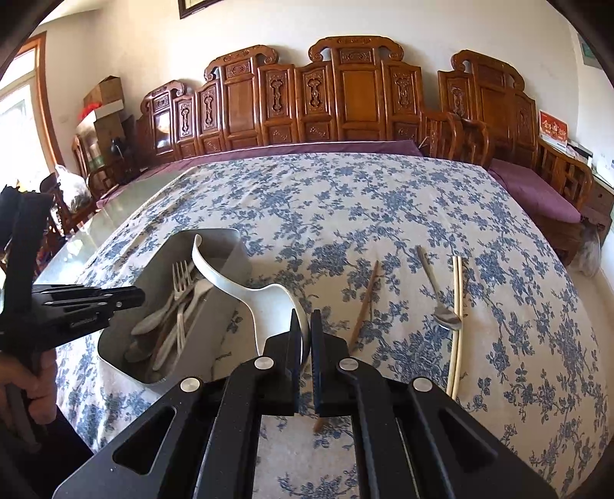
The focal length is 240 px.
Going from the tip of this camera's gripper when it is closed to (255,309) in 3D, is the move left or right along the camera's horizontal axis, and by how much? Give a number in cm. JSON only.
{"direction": "left", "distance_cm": 3.6}

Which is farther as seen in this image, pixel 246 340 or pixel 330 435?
pixel 246 340

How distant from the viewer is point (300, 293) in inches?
10.65

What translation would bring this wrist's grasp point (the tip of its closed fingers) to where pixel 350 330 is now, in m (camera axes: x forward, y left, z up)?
(0.096, -0.044, -0.035)

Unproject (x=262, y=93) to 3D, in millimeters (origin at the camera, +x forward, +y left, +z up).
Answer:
(1133, 254, 984)

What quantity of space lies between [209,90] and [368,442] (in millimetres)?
1748

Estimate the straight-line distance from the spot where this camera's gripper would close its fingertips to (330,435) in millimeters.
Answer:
109

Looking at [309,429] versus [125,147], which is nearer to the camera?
[309,429]

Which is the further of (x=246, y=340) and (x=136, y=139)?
(x=136, y=139)

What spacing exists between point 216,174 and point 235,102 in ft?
3.10

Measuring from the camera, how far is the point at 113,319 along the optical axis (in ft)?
0.64

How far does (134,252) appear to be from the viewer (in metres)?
0.39

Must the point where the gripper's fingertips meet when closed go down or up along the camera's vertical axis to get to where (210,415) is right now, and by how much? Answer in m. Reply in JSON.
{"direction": "down", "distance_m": 0.017}

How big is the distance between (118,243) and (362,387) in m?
0.58

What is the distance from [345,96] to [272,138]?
1.626 feet

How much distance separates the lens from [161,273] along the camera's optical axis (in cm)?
27.9

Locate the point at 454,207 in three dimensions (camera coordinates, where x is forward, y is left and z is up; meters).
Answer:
(0.375, -0.282, 0.099)

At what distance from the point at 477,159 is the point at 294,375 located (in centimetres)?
99.8

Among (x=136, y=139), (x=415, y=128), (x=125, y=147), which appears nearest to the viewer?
(x=415, y=128)

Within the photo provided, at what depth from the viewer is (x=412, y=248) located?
0.30 meters

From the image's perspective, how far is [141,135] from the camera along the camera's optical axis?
1431 mm

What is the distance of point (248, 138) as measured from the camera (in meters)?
1.29

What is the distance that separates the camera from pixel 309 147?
111.3cm

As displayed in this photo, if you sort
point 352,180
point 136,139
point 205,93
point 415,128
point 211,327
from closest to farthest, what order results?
point 211,327 → point 352,180 → point 415,128 → point 205,93 → point 136,139

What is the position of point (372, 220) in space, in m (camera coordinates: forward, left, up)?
(0.363, -0.106, 0.061)

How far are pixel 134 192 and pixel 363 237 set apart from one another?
857 mm

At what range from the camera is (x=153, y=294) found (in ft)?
0.86
